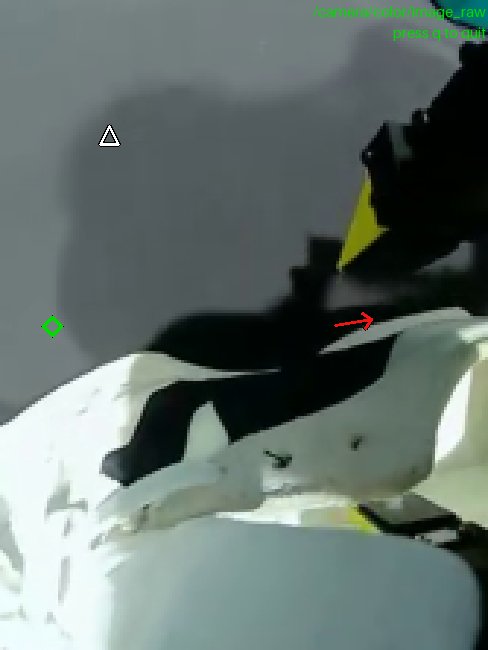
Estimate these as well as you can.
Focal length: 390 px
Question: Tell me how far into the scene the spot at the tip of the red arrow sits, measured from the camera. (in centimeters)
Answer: 17.9 cm

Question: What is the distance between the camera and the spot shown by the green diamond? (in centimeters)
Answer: 16.1 cm

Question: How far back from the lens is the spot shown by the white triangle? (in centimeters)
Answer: 17.1 cm

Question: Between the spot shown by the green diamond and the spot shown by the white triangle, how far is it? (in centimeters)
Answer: 9.9 cm

